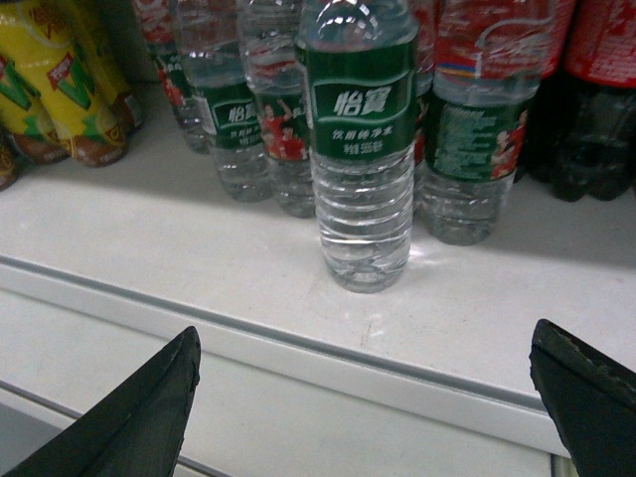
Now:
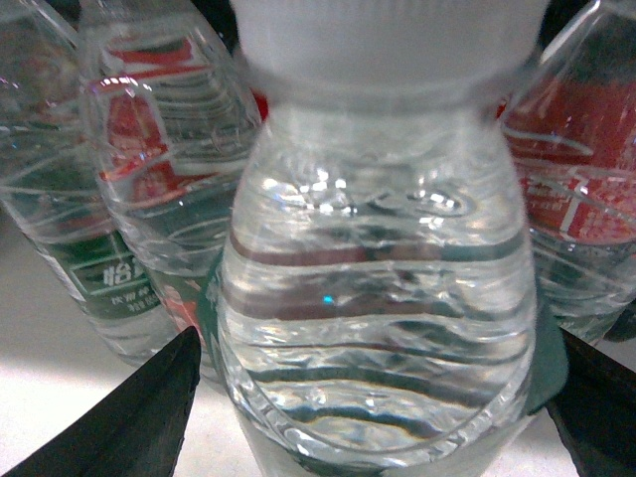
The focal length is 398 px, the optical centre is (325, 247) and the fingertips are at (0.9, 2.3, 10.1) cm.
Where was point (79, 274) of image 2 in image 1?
[217, 112]
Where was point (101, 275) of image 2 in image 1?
[228, 113]
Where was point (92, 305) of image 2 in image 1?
[219, 137]
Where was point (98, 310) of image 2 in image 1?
[222, 141]
